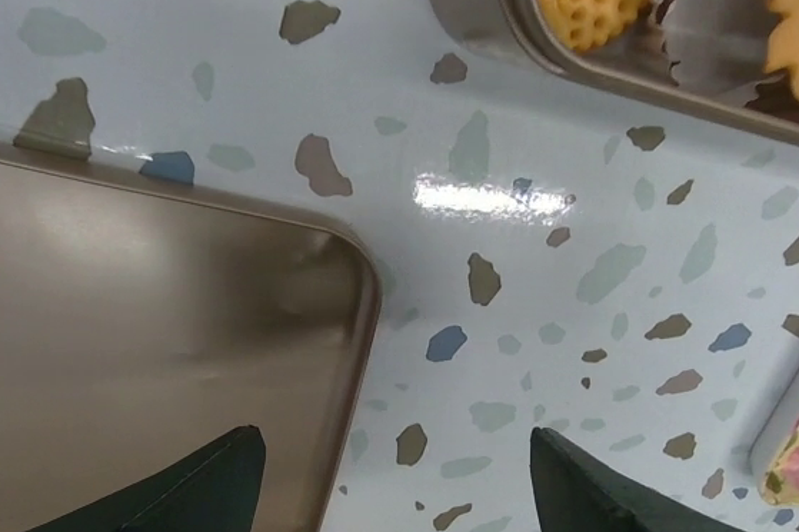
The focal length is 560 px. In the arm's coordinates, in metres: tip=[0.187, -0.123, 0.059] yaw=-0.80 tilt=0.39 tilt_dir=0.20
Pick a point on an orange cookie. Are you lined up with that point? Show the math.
Orange cookie: at (582, 23)
Spot straight below the gripper: (370, 357)
Error right in the image ≈ 0.054 m
Error up in the image ≈ 0.097 m
Image right, in the arm's axes = (cos(yaw), sin(yaw)) = (cos(-0.80), sin(-0.80)) = (0.697, -0.717)
Image up, in the arm's axes = (-sin(yaw), cos(yaw)) = (0.717, 0.697)
Move = error right × image right + error up × image up = 0.054 × (0.697, -0.717) + 0.097 × (0.717, 0.697) = (0.107, 0.029) m
New position = tip + move = (0.187, -0.123) + (0.107, 0.029) = (0.294, -0.094) m
Distance to move = √(0.107² + 0.029²) = 0.111 m
Lined up (within 0.02 m)? 0.111 ≥ 0.02, so no
